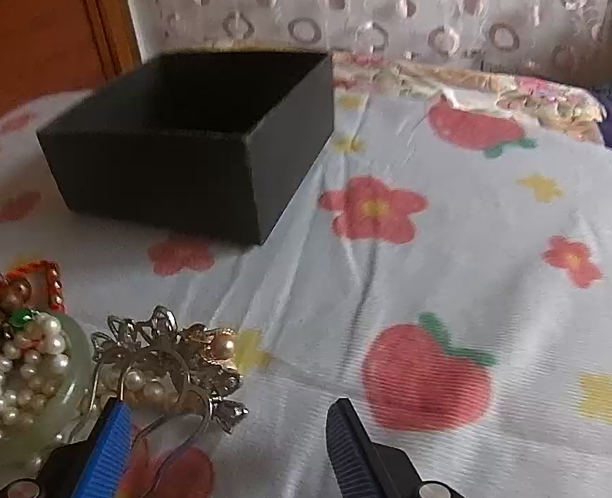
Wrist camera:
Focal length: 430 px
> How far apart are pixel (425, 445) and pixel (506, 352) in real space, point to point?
2.0 inches
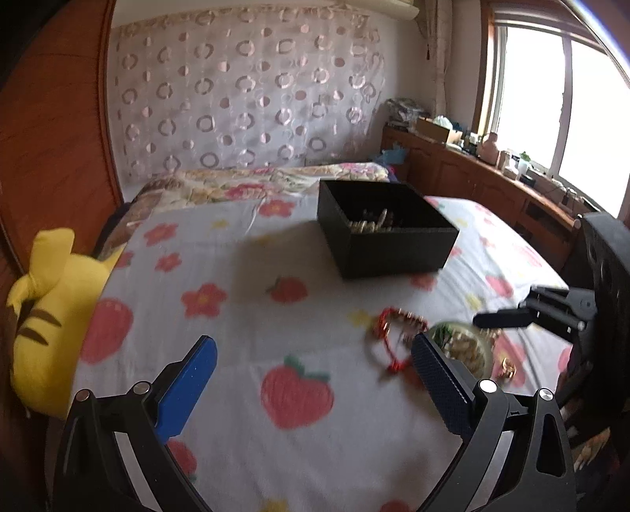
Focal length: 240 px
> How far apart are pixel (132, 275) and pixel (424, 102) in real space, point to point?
98.5 inches
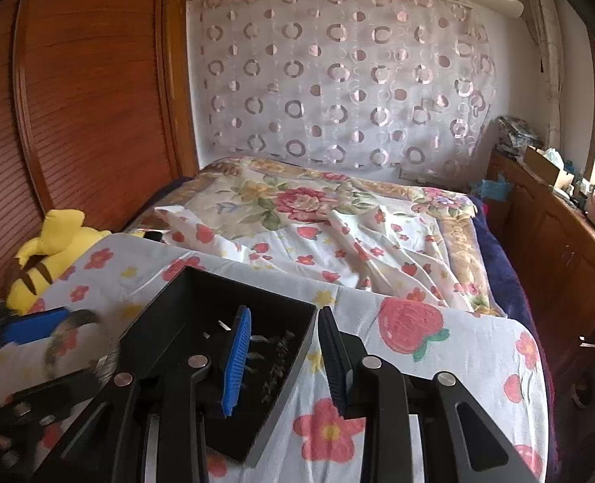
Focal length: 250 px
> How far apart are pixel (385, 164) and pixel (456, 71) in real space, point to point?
37.9 inches
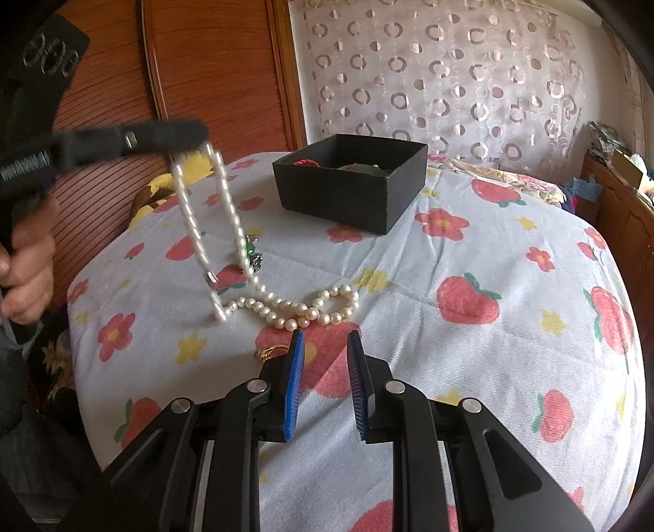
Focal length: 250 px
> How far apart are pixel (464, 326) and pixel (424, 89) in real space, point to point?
79.4 inches
